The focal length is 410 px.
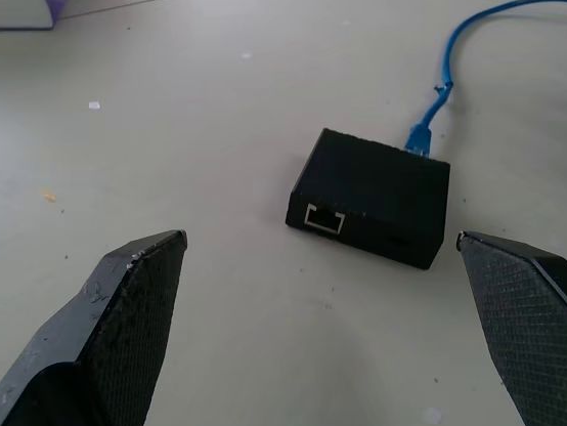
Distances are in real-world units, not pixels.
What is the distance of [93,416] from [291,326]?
7.2 cm

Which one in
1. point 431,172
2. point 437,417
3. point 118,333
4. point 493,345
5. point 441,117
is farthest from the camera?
point 441,117

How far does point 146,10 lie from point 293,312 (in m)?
0.237

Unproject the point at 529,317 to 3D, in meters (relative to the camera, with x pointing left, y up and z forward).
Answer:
(-0.044, -0.019, 0.072)

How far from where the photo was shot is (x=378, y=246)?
149 millimetres

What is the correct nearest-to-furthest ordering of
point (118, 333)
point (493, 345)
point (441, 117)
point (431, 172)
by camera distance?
point (118, 333), point (493, 345), point (431, 172), point (441, 117)

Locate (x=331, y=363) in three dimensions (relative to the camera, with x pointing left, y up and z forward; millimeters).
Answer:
(-14, -45, 119)

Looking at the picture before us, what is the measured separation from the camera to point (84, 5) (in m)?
0.259

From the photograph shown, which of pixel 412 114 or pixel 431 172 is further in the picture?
pixel 412 114

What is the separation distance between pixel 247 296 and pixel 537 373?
81 mm

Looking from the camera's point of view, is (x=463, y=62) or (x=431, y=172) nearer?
(x=431, y=172)

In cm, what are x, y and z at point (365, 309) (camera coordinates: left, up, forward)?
(-2.7, -3.2, 13.3)

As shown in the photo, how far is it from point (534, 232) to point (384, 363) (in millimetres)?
94

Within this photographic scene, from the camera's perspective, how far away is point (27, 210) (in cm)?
14.6

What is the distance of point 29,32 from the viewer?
0.235 meters

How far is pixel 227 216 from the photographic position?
0.155m

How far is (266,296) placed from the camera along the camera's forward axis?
0.130 m

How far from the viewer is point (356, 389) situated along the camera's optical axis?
0.377 feet

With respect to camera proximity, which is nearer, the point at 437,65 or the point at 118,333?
the point at 118,333

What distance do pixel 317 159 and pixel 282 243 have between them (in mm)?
36

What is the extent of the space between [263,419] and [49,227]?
0.100 m

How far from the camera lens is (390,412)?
0.365ft

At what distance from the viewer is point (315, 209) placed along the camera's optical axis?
14.7 centimetres
